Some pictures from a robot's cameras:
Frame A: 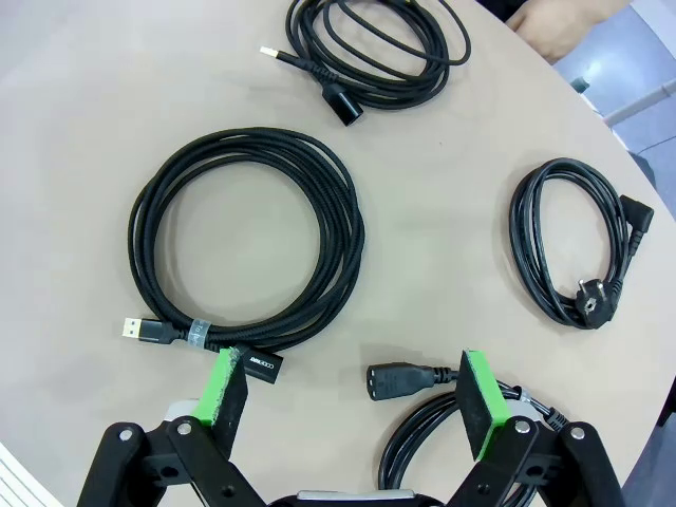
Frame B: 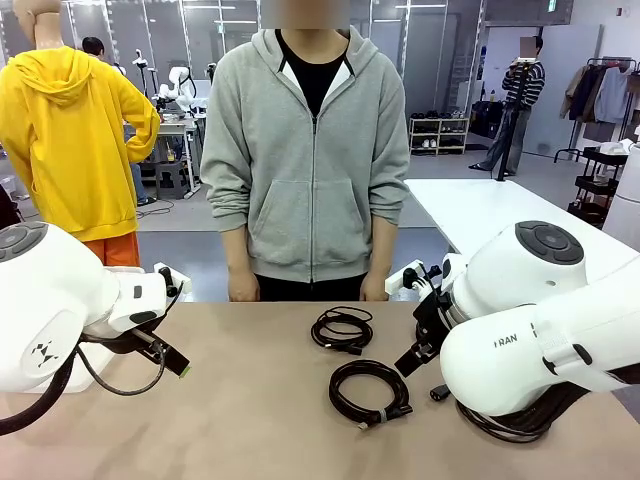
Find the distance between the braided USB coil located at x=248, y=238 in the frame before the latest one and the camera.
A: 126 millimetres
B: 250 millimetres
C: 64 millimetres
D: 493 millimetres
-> B
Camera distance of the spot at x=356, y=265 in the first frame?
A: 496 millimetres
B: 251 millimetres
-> B
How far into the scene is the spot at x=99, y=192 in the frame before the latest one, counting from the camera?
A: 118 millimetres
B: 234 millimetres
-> B
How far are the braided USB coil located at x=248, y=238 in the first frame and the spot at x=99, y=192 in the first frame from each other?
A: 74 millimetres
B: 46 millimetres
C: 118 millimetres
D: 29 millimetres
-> C
